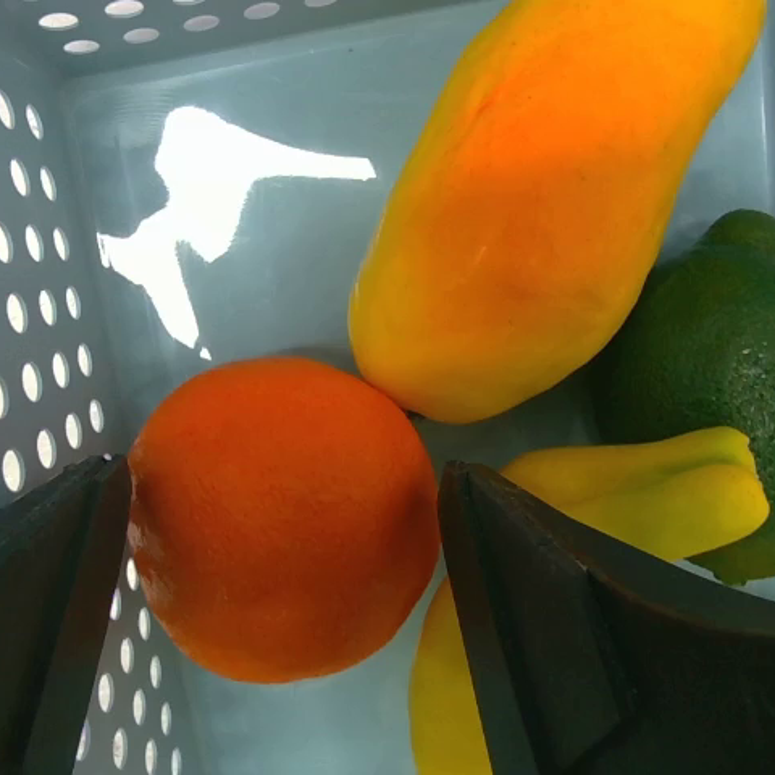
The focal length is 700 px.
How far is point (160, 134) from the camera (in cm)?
19.1
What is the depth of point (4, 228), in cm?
14.2
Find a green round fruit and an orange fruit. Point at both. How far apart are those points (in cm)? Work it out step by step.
Green round fruit: pixel (761, 347), depth ≈ 15.2 cm
Orange fruit: pixel (284, 528), depth ≈ 13.9 cm
Offset in the image plane ≈ 11.0 cm
Depth offset = 15.2 − 13.9 = 1.3 cm
Straight-line distance = √(offset in the image plane² + depth offset²) = √(11.0² + 1.3²) = 11.1 cm
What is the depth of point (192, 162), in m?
0.192
